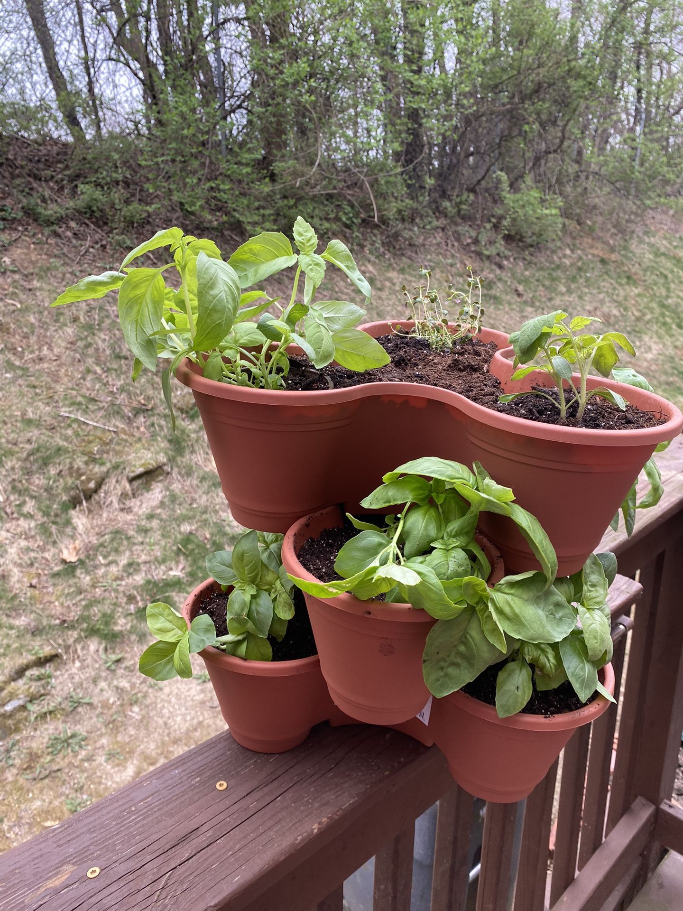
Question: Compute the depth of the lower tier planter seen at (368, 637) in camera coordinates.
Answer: Roughly 0.461 metres from the viewpoint.

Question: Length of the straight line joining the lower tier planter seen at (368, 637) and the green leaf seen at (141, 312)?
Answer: That's roughly 0.241 metres.

